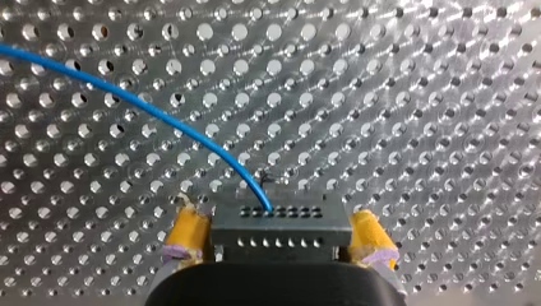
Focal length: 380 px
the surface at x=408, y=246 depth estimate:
11.2 inches
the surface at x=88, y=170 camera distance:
10.1 inches
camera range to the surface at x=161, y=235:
10.9 inches
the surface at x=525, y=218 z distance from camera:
10.9 inches
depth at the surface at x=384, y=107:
9.6 inches
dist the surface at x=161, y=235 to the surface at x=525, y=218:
10.3 inches
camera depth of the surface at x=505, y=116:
9.7 inches
